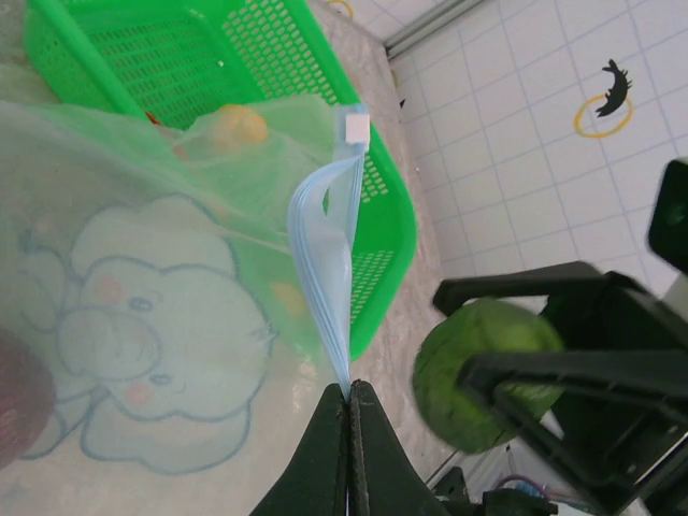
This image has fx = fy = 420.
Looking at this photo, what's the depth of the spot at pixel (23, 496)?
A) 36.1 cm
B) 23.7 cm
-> B)
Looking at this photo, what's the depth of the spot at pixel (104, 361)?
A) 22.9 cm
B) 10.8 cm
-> A)
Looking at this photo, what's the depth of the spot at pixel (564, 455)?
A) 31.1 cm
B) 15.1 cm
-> B)
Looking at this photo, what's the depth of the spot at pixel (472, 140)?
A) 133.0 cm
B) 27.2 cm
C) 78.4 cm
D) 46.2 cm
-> C)
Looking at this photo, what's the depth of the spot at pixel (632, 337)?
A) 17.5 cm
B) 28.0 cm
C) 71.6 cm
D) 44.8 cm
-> A)
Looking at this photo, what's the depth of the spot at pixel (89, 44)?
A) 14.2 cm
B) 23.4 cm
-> B)
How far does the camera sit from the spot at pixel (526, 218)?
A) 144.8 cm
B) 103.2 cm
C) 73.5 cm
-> C)
